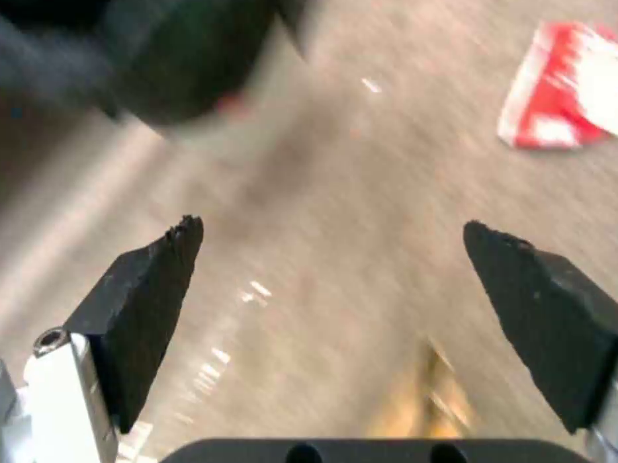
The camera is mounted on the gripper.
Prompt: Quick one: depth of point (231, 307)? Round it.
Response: 0.41 m

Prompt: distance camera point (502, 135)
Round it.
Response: 0.40 m

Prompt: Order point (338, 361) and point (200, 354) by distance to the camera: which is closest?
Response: point (338, 361)

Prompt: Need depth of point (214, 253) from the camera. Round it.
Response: 0.46 m

